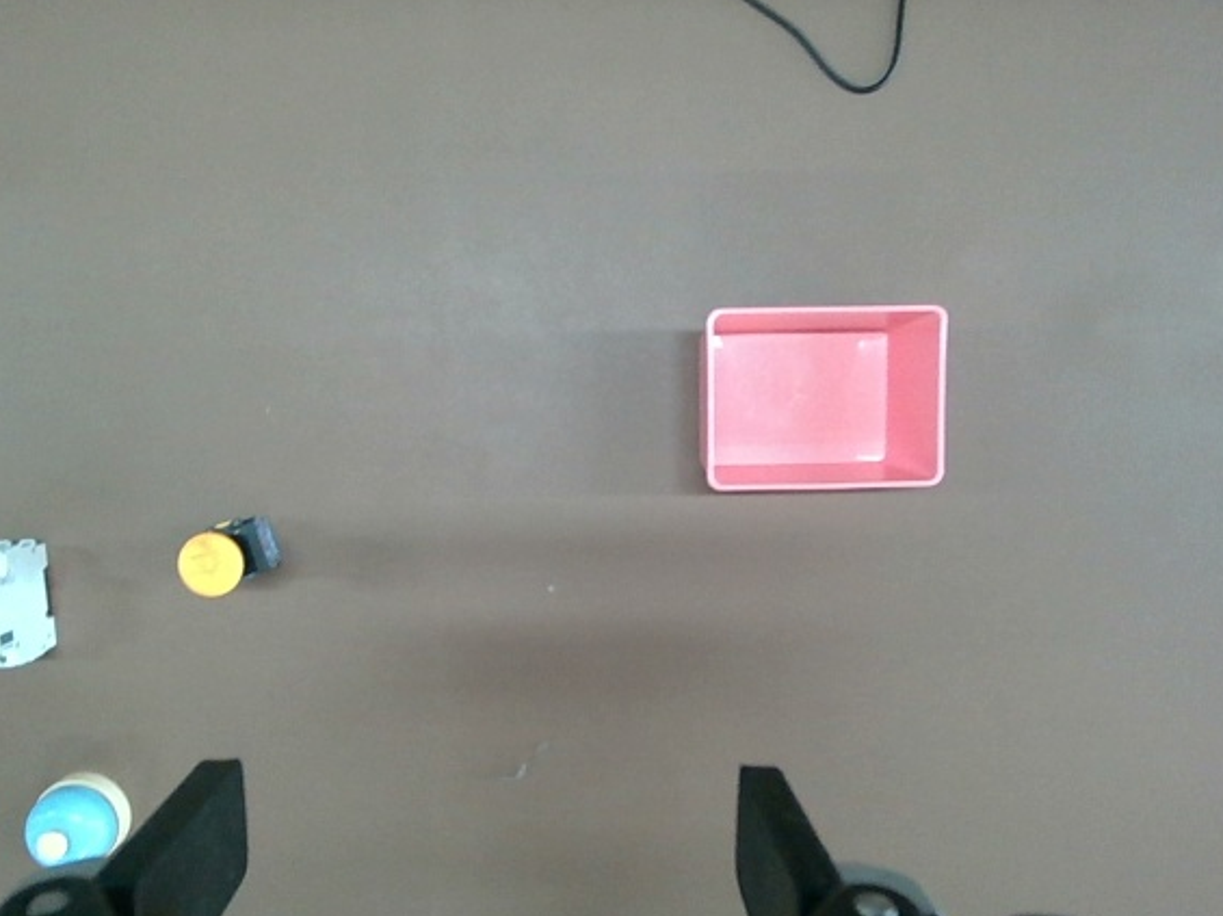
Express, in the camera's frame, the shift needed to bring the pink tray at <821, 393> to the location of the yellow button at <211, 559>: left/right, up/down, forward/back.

left: 0.381 m / down: 0.106 m / back: 0.086 m

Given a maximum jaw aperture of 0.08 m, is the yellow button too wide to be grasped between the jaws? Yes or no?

no

